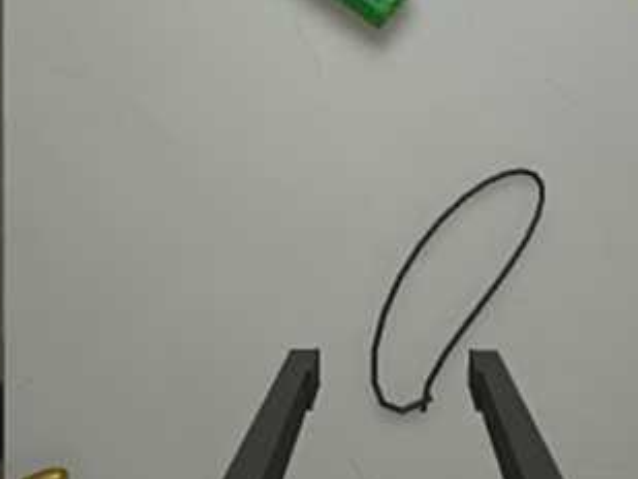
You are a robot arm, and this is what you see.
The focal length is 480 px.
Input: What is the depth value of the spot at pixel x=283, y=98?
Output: 39.6 centimeters
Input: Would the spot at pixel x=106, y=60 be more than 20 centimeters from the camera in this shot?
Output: yes
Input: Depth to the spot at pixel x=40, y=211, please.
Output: 37.6 centimeters
